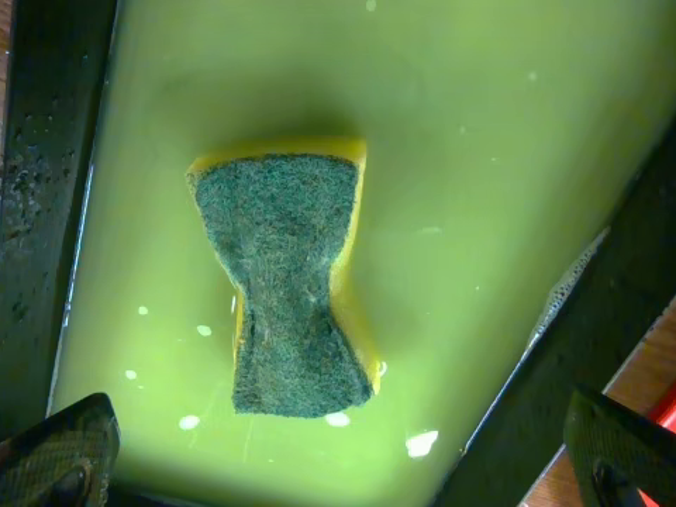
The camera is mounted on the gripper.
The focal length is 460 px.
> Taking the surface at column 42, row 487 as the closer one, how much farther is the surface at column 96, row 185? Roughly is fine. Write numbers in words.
eight centimetres
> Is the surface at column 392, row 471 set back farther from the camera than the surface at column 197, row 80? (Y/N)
Y
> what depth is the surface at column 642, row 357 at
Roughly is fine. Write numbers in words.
nineteen centimetres
